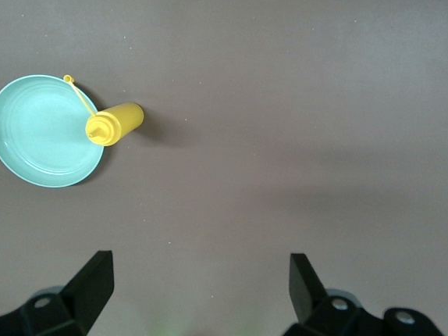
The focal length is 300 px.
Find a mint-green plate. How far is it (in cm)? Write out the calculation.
Location: (37, 117)
Edges: (8, 84), (77, 182)
Size in the image = sqrt((77 - 8)^2 + (182 - 84)^2) = 120 px
Physical size: about 19.8 cm
Distance = focal length * physical size / size in the image = 300 * 19.8 / 120 = 49.5 cm
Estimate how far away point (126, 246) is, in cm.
60.4
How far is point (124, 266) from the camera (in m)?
0.615
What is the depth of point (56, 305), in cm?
10.6
